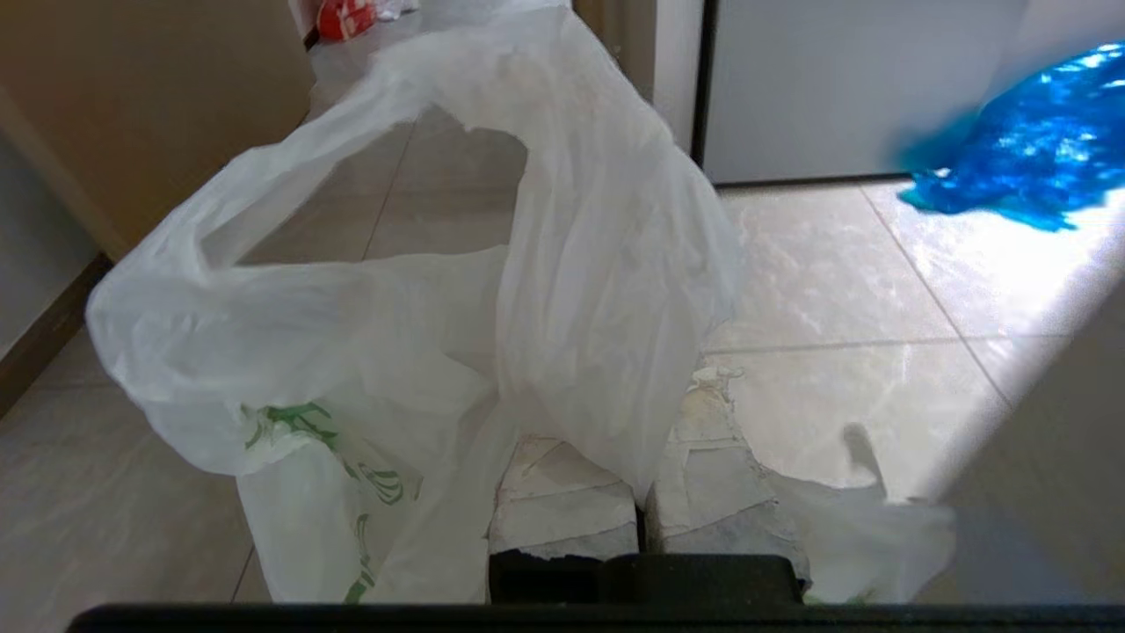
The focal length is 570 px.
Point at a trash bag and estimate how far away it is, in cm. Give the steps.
Pixel: (1033, 168)
Edge pixels: (998, 97), (1070, 210)
Apparent size = √((1070 − 998)² + (210 − 97)²) = 134 px
True size ≈ 30.7 cm
Distance = focal length × true size ÷ apparent size = 570 × 30.7 ÷ 134 = 130.6 cm
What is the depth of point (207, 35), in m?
1.45
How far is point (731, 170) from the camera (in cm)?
139.4
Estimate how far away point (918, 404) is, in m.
0.95
